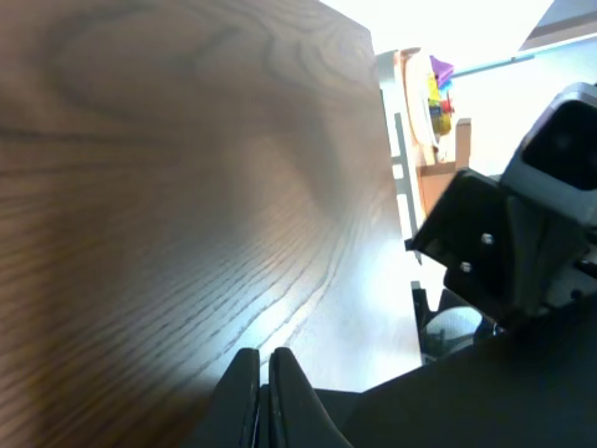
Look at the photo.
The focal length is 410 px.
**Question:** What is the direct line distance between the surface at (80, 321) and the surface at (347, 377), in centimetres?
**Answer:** It comes to 41.3 cm.

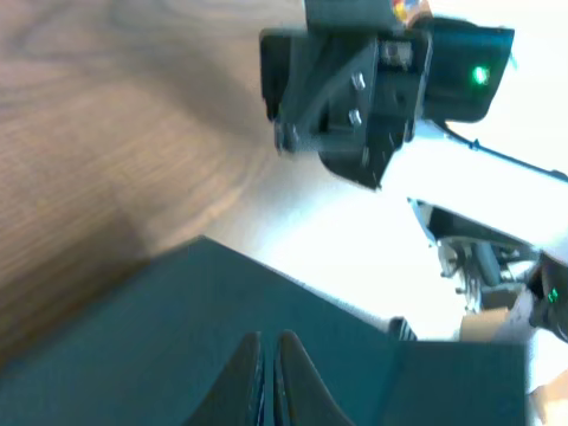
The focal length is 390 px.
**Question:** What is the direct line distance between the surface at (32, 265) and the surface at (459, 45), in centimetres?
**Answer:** It comes to 35.6 cm.

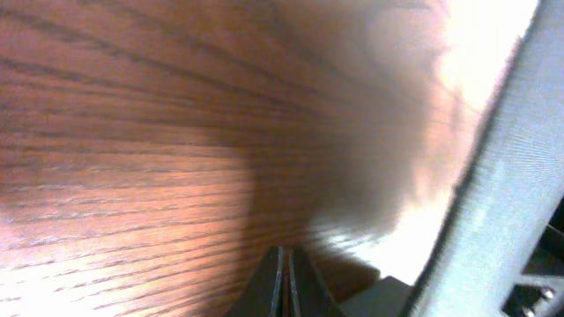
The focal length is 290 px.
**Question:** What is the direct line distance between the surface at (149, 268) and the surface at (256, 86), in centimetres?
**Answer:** It comes to 9.4 cm.

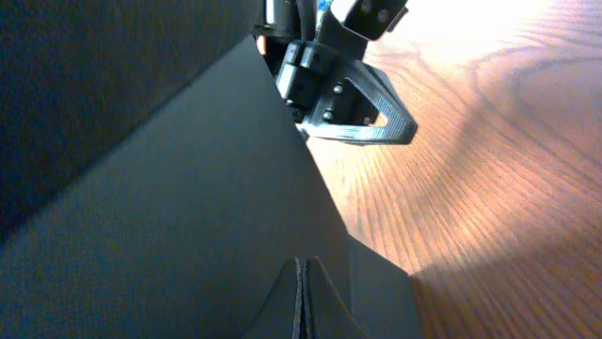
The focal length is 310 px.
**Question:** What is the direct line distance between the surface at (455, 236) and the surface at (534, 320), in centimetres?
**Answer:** It comes to 8.9 cm.

